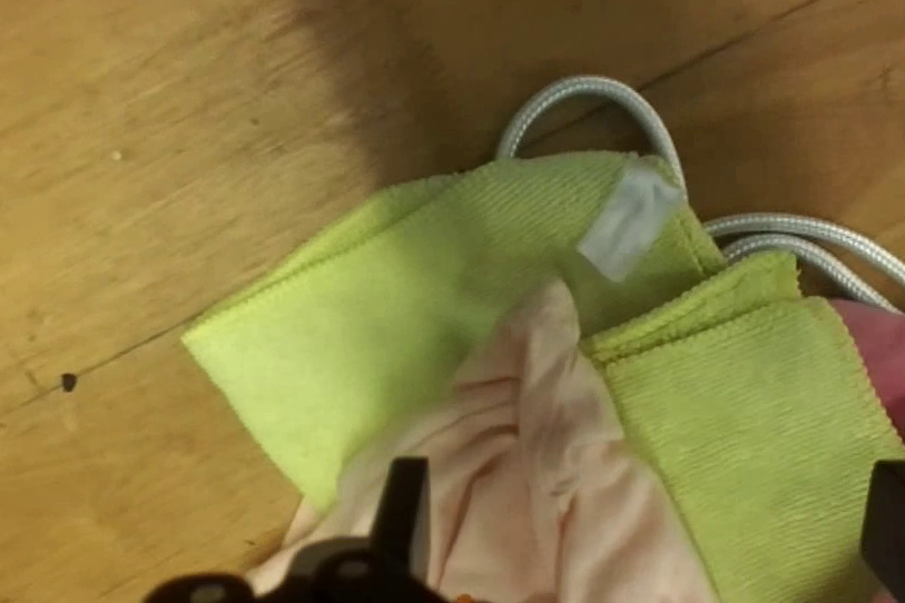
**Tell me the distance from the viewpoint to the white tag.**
Roughly 24 cm.

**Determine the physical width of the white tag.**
About 2 cm.

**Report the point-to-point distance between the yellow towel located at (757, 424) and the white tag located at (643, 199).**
approx 7 cm

